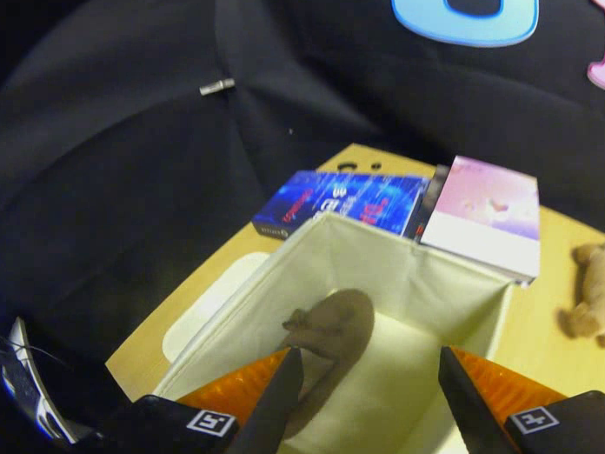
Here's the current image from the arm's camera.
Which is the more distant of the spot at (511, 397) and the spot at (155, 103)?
The spot at (155, 103).
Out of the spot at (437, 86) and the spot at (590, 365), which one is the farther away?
The spot at (437, 86).
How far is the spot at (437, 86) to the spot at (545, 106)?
9.3 inches.
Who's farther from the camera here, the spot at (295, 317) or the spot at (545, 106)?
The spot at (545, 106).
